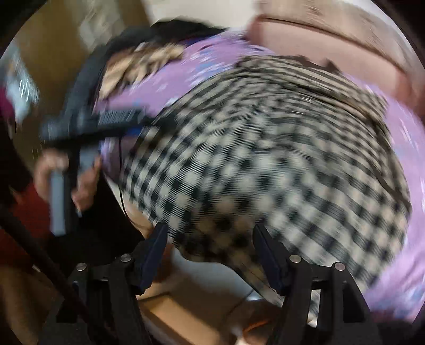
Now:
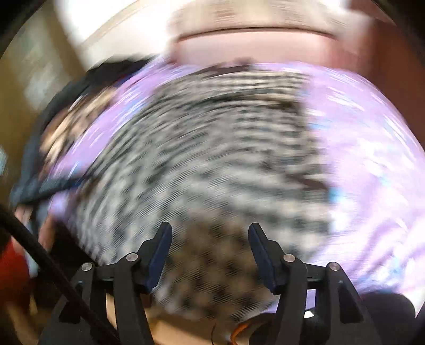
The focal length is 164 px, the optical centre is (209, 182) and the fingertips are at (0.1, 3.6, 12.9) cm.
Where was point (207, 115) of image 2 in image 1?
[303, 100]
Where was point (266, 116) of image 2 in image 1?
[355, 123]
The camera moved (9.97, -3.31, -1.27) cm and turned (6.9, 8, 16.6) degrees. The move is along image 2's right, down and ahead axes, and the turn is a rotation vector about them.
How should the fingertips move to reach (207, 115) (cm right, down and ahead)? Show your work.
Same point in image 1: (303, 100)
Lens distortion: too large to triangulate
Estimated depth ≈ 29.8 cm
Right of the camera ≈ -0.5 cm
Down from the camera ≈ -13.0 cm
From the fingertips = (right, down, depth) - fingertips = (-0.5, -13.0, 29.8) - (0.1, 3.6, 12.9) = (-0.6, -16.6, 16.9) cm
Would the fingertips close on that exact spot? no
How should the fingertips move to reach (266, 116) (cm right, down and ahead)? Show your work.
Same point in image 1: (355, 123)
Lens distortion: too large to triangulate
Estimated depth ≈ 25.7 cm
Right of the camera ≈ 9.9 cm
Down from the camera ≈ -11.4 cm
From the fingertips = (right, down, depth) - fingertips = (9.9, -11.4, 25.7) - (0.1, 3.6, 12.9) = (9.8, -15.0, 12.8) cm
Would the fingertips close on that exact spot? no
